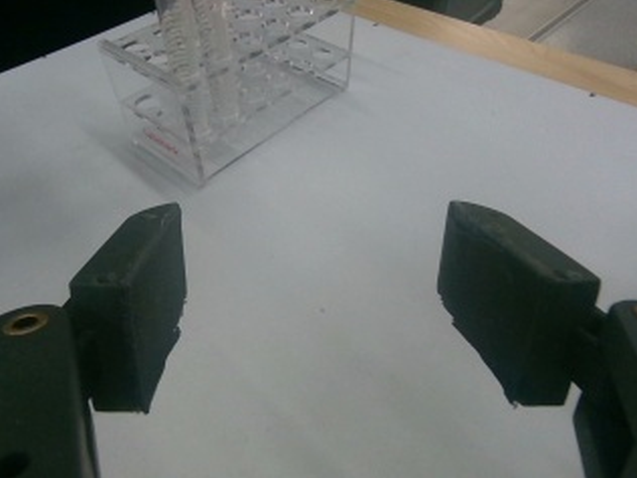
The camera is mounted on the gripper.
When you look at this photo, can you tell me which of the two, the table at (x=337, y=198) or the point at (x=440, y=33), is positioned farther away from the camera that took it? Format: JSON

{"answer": "point at (x=440, y=33)"}

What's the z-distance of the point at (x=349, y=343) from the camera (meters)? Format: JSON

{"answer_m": 0.209}

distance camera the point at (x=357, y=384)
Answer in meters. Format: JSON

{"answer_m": 0.197}

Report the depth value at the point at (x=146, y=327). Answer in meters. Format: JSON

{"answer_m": 0.075}

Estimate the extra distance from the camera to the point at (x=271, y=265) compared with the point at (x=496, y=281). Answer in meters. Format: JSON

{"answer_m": 0.152}

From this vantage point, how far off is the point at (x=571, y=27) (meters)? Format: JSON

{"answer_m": 1.973}

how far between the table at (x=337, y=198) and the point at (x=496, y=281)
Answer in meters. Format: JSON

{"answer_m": 0.191}

